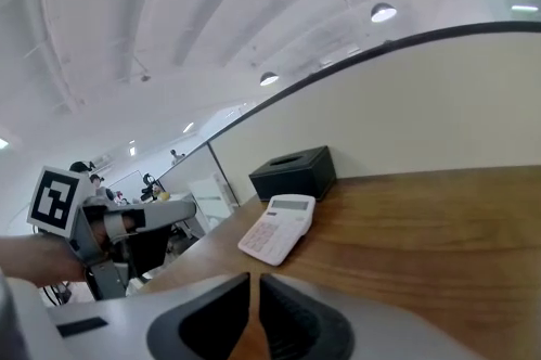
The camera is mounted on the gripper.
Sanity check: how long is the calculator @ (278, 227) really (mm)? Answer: Approx. 153 mm.
